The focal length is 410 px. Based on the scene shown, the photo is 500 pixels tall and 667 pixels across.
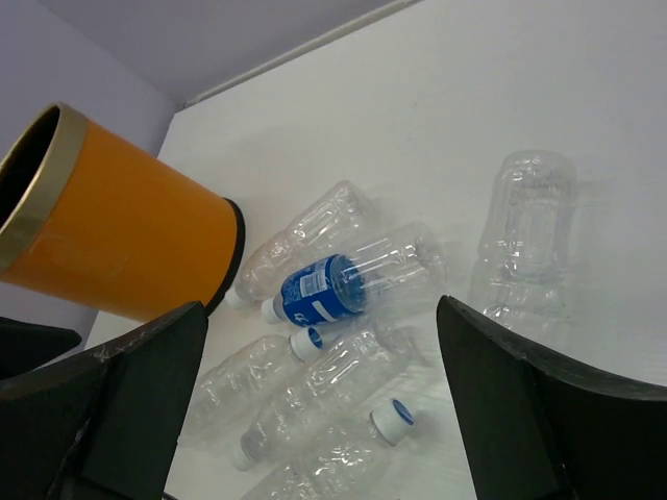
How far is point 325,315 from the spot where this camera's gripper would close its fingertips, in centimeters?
26.1

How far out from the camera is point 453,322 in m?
0.13

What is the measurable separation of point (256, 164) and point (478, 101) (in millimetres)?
356

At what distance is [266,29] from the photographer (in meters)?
0.73

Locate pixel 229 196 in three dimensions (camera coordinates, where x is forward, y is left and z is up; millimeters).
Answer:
(673, 173, 93)

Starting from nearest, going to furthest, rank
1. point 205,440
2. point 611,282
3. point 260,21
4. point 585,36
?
point 611,282
point 585,36
point 205,440
point 260,21

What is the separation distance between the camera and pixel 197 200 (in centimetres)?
55.1

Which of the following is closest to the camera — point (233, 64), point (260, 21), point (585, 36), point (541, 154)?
point (541, 154)

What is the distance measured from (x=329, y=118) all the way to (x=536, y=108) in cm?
28.7

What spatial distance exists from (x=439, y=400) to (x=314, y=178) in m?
0.33

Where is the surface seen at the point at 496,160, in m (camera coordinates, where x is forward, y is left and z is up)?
(0.406, -0.159, 0.091)

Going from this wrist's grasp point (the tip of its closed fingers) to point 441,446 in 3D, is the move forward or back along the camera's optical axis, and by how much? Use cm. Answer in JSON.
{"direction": "forward", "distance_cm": 18.4}

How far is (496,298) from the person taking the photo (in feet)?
1.16

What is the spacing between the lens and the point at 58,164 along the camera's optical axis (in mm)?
415

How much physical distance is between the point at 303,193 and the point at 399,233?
0.21 metres

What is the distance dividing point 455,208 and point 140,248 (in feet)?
1.20

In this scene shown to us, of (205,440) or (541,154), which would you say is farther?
(205,440)

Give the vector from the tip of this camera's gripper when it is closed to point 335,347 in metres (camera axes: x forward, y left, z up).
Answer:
(0.217, -0.005, -0.065)

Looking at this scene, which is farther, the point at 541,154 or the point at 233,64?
the point at 233,64

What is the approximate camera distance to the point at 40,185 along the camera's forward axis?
405 mm

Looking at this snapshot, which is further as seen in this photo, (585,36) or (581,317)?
(585,36)

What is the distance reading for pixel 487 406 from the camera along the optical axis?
0.328ft

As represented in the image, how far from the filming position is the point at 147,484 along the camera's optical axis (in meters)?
0.10

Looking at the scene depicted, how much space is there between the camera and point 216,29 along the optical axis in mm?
756

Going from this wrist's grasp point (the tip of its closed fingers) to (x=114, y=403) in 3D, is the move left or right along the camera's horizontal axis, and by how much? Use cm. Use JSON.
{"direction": "left", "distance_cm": 4.2}

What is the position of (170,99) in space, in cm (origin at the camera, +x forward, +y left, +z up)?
(96.1, 38.8, 36.1)

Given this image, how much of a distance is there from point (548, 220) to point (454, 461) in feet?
0.70
